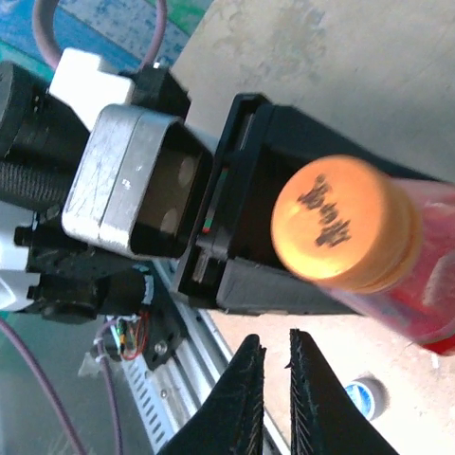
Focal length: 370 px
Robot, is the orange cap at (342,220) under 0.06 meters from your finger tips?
yes
